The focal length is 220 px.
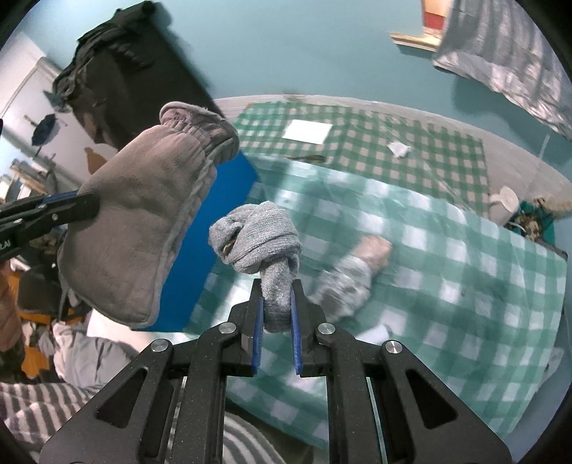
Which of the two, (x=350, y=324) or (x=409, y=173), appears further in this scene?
(x=409, y=173)

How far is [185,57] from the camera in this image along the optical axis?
2.693 feet

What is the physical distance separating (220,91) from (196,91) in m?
0.14

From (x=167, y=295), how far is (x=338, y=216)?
26.7cm

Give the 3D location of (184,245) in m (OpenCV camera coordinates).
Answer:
(-0.123, 0.019, 0.277)

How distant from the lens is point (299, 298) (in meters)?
0.10

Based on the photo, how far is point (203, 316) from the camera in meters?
0.32

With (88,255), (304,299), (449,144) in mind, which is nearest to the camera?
(304,299)

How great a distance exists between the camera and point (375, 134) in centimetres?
71.5

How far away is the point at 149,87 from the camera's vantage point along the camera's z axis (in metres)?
0.75

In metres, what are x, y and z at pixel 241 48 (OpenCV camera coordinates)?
(-0.154, -0.793, 0.699)

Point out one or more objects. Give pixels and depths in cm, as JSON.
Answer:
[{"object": "grey balled sock", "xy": [257, 239], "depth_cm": 10.5}]

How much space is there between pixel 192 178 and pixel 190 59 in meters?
1.15

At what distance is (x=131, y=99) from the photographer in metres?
0.71

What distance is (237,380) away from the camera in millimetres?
262

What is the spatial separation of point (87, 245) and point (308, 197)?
0.966ft

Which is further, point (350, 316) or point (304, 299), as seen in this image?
point (350, 316)

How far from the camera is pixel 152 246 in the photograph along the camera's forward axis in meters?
0.15
